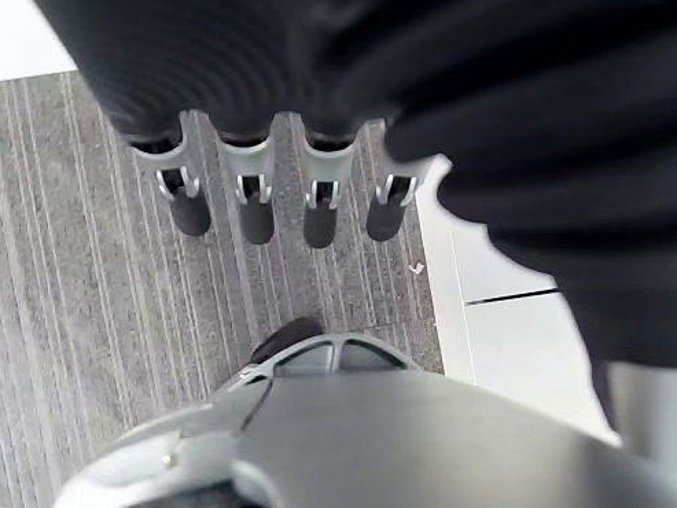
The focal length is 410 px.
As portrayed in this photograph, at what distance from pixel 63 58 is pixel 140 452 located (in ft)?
1.945

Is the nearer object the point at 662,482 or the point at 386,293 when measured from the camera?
the point at 662,482

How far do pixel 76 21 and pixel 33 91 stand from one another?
0.595m

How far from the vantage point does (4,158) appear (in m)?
0.498

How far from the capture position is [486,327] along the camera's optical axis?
48.3cm

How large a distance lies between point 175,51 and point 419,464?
0.247ft

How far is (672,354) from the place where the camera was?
9.2cm

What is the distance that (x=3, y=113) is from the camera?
0.506 m

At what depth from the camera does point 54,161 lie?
0.508 metres

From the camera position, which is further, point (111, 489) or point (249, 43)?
point (111, 489)

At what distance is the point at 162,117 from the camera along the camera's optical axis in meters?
0.088

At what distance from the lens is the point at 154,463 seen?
0.106 metres

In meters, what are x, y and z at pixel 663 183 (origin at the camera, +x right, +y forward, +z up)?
(0.052, 0.071, 0.011)

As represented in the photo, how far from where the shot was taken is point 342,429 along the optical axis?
7.5cm

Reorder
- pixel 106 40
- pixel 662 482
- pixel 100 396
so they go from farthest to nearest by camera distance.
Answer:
1. pixel 100 396
2. pixel 662 482
3. pixel 106 40

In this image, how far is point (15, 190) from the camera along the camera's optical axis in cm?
49.5

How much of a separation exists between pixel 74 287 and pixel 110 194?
123 millimetres

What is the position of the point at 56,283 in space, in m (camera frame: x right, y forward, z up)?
(-0.341, 0.488, -0.036)

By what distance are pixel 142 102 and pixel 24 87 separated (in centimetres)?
58.6

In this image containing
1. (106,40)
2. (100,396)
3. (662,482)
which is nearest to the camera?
(106,40)

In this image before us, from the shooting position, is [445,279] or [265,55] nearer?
[265,55]

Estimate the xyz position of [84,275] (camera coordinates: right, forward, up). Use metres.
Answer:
(-0.310, 0.494, -0.026)

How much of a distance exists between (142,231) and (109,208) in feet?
0.162
